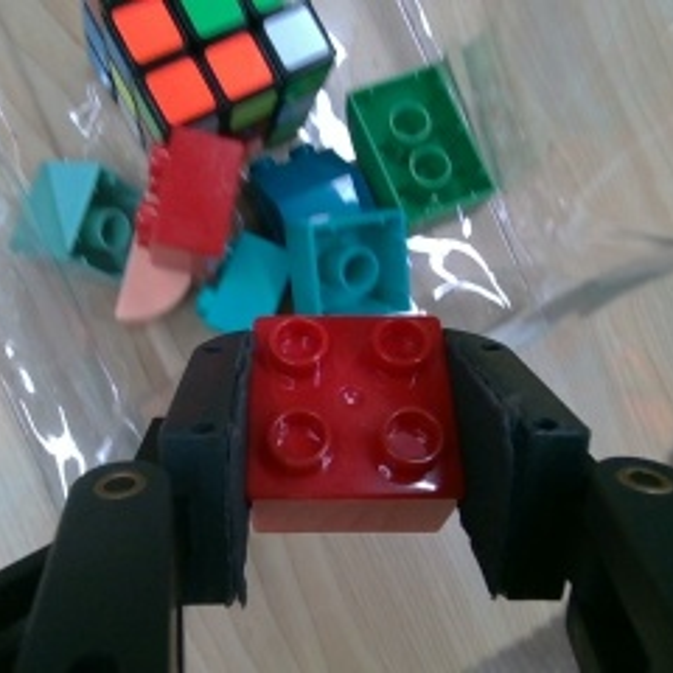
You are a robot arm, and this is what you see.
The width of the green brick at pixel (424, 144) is 3.6 cm.
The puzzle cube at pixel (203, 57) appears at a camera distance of 16.5 cm.
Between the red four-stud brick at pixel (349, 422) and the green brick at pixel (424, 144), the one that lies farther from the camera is the green brick.
